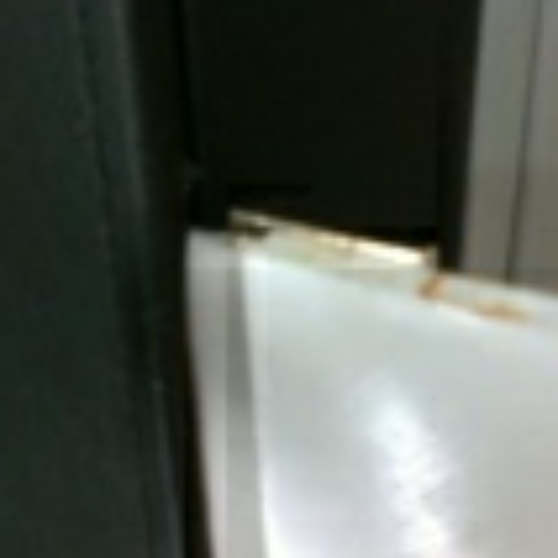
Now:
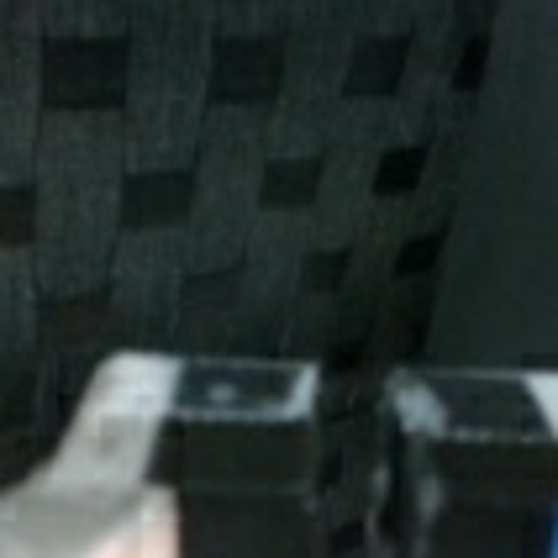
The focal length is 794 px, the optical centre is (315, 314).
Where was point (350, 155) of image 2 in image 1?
out of view
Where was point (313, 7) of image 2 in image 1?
out of view
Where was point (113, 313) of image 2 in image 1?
out of view
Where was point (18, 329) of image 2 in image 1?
out of view
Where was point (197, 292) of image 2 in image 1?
out of view
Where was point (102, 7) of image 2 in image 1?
out of view
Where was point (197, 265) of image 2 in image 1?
out of view
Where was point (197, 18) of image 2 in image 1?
out of view
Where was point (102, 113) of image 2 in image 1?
out of view
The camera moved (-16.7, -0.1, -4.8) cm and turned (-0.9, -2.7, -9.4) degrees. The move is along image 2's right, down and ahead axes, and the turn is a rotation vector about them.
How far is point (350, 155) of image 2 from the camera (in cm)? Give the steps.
Same point in image 1: out of view, so can't triangulate
Depth by eye ~ 42.0 cm
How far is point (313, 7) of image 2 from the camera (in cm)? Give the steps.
Same point in image 1: out of view, so can't triangulate
Depth by eye ~ 35.7 cm
